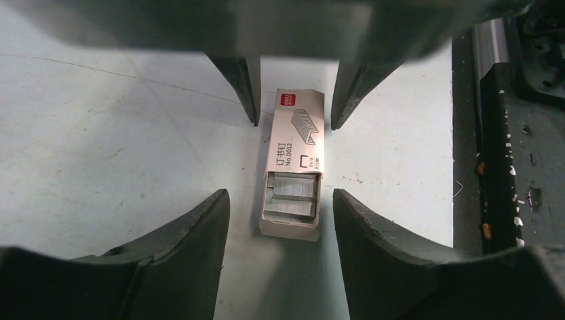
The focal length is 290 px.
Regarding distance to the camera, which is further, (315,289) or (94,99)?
(94,99)

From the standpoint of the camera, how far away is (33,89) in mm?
181

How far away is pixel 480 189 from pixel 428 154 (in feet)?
0.15

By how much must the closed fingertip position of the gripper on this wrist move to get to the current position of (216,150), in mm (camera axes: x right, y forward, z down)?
(-38, 20, -24)

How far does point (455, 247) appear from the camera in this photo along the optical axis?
0.17 metres

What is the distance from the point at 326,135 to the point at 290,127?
0.106 feet

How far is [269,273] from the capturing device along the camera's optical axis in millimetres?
139

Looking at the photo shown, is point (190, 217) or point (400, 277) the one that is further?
point (190, 217)

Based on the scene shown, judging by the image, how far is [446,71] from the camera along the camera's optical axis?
21.6 centimetres

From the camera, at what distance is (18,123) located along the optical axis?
0.17 meters

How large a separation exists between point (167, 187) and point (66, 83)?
10.6 cm

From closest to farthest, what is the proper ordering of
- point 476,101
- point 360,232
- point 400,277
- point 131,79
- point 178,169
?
point 400,277, point 360,232, point 178,169, point 131,79, point 476,101

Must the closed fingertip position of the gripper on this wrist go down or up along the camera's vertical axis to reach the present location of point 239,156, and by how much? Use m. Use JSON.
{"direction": "up", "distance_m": 0.021}

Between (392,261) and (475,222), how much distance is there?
0.477 feet

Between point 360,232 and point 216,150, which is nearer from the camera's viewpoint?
point 360,232

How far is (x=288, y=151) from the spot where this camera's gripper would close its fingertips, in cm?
2.3

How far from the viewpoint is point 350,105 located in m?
0.14

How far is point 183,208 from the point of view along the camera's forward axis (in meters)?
0.15

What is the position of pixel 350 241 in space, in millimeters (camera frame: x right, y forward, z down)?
(25, 108, 30)

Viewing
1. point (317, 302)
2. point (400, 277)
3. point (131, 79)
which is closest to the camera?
point (400, 277)

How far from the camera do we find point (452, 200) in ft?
0.54

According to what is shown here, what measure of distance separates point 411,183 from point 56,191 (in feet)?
0.64

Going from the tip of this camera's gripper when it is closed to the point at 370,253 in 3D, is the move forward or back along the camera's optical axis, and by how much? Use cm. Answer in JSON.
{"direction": "back", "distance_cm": 6.4}

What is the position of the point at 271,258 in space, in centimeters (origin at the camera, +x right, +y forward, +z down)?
(-0.6, 14.2, 4.8)

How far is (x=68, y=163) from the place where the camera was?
158mm

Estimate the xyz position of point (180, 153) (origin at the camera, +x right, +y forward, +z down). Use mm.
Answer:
(-60, 167, -5)

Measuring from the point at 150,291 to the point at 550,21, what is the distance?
1.034 feet
